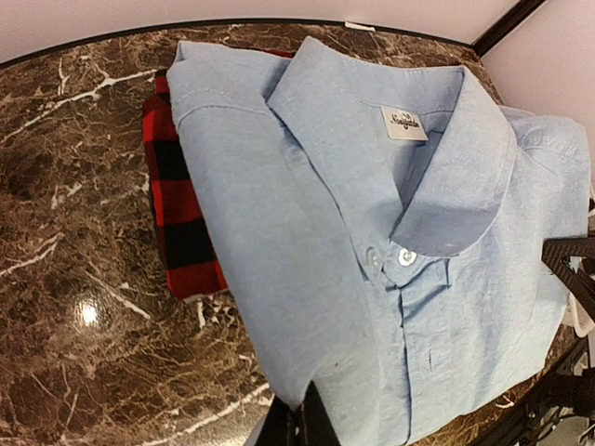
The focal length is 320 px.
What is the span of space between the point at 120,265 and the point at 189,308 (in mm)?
84

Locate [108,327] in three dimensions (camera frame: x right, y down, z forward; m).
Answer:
(-0.183, 0.104, 0.275)

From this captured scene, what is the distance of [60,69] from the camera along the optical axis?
322 mm

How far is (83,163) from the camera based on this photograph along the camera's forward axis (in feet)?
1.005

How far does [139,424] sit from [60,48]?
49.6cm

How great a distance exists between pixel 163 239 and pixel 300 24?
0.409m

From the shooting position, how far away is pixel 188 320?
301mm

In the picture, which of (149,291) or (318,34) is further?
(318,34)

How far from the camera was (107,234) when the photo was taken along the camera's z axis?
29.8 cm

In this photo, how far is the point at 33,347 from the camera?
244 millimetres

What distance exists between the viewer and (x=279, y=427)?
0.065 meters

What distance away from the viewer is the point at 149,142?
0.832 feet

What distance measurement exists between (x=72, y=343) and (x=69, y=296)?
49 mm

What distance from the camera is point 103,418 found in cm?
24.7

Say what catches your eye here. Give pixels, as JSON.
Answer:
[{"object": "white neck label", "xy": [403, 123]}, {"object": "light blue shirt", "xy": [307, 260]}]

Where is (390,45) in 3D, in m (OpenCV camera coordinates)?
(0.181, -0.320, 0.493)

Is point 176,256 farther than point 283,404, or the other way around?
point 176,256

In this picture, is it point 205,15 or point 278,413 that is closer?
point 278,413
